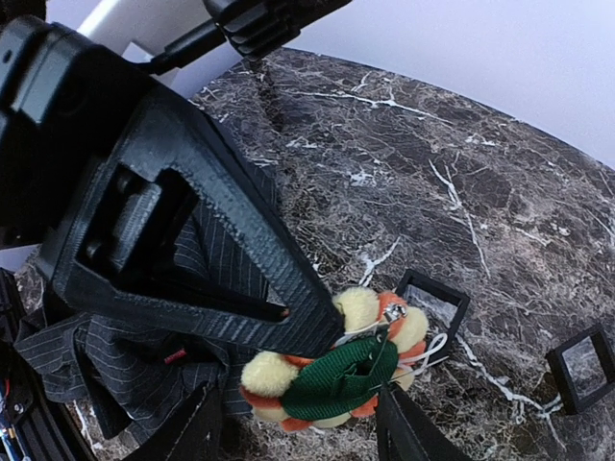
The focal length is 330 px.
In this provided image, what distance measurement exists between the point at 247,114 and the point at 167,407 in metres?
0.440

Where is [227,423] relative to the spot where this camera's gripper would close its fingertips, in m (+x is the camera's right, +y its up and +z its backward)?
(-0.068, -0.129, -0.175)

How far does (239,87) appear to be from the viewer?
568mm

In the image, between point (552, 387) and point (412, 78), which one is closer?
point (552, 387)

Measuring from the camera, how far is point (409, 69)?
1.602 feet

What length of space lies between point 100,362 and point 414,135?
1.448 ft

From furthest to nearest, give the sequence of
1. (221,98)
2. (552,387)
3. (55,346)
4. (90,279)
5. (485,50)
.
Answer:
(221,98)
(485,50)
(55,346)
(552,387)
(90,279)

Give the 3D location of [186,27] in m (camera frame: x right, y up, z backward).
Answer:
(-0.034, 0.062, -0.084)

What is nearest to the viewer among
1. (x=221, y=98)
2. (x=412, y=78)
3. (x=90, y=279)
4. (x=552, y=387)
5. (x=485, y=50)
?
(x=90, y=279)

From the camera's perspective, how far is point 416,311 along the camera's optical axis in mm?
101

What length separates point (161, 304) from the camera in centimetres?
8.2

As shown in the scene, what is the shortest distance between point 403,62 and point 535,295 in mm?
415

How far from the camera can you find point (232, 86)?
0.576 metres

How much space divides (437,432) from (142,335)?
21.1 centimetres

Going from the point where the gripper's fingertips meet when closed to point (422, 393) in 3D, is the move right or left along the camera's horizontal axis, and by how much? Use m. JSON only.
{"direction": "right", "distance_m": 0.109}

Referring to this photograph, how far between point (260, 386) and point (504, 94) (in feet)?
1.681

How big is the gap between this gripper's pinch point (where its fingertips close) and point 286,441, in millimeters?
209

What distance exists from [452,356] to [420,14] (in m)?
0.464

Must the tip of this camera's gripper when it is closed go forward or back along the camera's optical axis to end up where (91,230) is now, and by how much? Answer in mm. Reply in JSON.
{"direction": "back", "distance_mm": 20}

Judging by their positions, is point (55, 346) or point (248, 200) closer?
point (248, 200)

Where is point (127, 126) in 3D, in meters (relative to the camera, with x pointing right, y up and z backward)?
(-0.040, 0.025, -0.068)

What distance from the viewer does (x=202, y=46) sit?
8.8cm

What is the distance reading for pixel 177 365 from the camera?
261 mm

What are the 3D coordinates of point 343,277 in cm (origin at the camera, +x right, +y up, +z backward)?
(4.5, -4.7, -33.1)

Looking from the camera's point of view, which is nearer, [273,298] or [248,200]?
[248,200]

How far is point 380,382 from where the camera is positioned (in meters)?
0.099

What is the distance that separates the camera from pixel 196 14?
0.081 m
